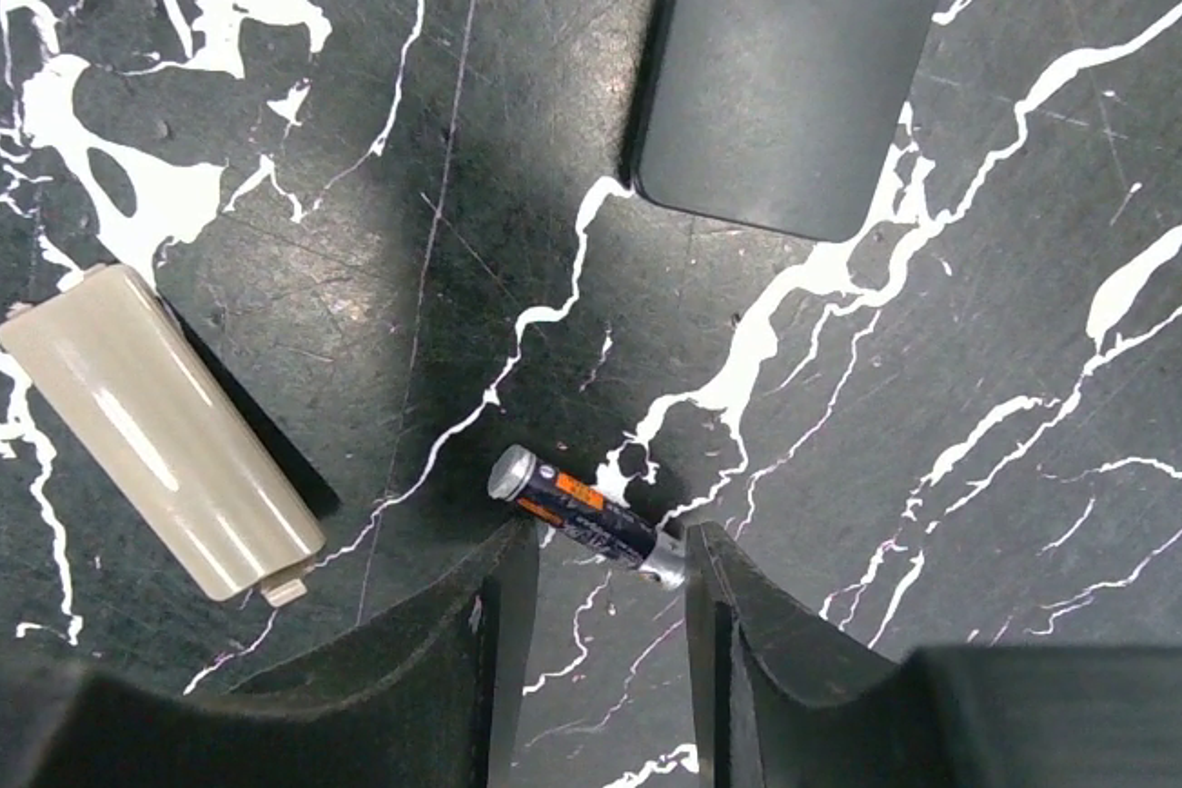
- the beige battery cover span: 61 mm
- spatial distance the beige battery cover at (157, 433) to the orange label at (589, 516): 74 mm
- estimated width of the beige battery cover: 24 mm
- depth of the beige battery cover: 129 mm
